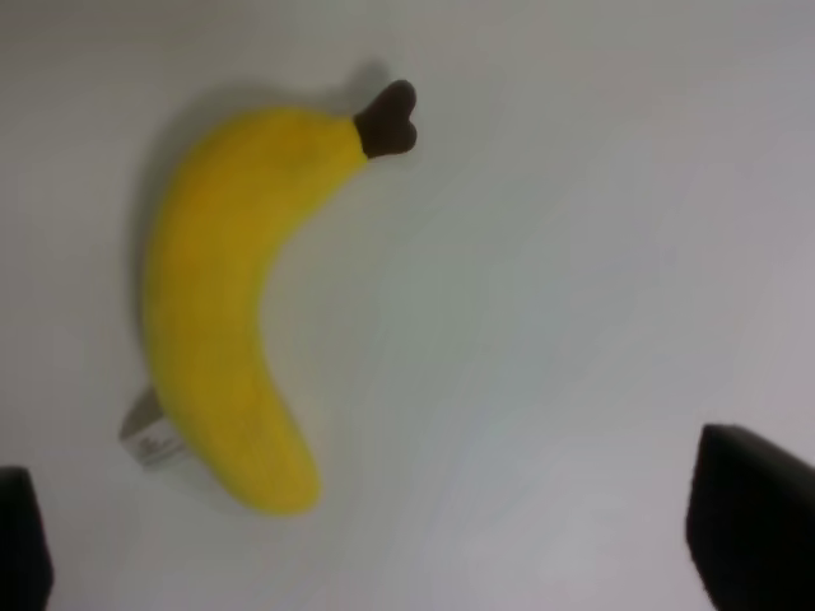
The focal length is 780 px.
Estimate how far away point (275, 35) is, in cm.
32.4
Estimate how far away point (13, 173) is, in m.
0.320
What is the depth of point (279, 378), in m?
0.349
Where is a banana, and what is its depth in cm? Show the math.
Position in the image: (252, 181)
Endpoints: (207, 464), (303, 110)
Size in pixels = √((303 − 207)² + (464 − 110)²) = 367 px
Actual size ≈ 14.6 cm
Depth = focal length × actual size ÷ size in pixels = 780 × 14.6 ÷ 367 = 31.0 cm
